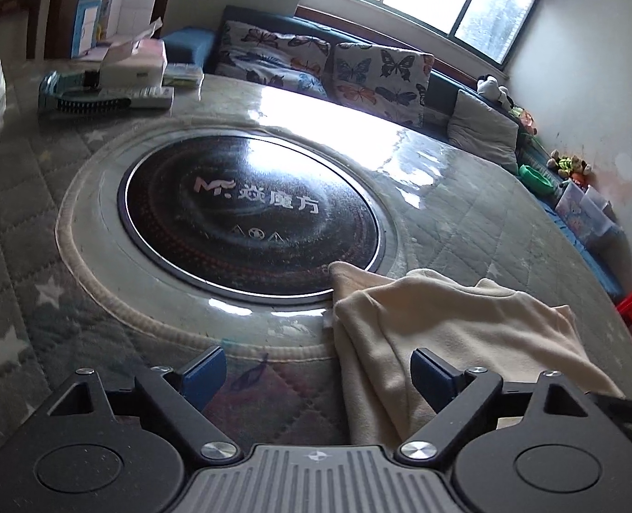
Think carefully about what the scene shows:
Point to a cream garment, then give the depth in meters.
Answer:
(451,328), 0.216 meters

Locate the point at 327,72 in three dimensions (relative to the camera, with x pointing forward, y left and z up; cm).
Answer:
(173.3, -6.3, 103.8)

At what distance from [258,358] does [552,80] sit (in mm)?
3084

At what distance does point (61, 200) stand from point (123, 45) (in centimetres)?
27.1

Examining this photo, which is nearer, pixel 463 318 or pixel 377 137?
pixel 463 318

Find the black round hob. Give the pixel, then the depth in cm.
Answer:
(248,217), 26.4 cm

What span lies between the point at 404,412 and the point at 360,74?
1.933m

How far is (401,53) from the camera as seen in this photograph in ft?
5.550

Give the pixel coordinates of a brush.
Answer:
(86, 102)

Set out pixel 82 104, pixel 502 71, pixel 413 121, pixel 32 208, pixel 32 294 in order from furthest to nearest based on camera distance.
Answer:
pixel 502 71 → pixel 413 121 → pixel 82 104 → pixel 32 208 → pixel 32 294

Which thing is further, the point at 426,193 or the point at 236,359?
the point at 426,193

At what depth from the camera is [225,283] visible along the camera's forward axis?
20.9 cm

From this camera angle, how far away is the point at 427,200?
1.303ft

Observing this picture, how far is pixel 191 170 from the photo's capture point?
0.933ft

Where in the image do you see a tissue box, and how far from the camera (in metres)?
[132,58], 0.325 metres

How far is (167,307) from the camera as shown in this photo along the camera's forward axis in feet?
0.588

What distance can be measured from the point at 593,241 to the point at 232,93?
2.050 meters

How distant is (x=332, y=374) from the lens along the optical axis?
0.184 m

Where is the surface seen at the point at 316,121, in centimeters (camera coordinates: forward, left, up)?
(46.6, 0.0, 19.4)

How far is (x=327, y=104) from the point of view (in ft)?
1.790

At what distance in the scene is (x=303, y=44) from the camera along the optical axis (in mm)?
1599
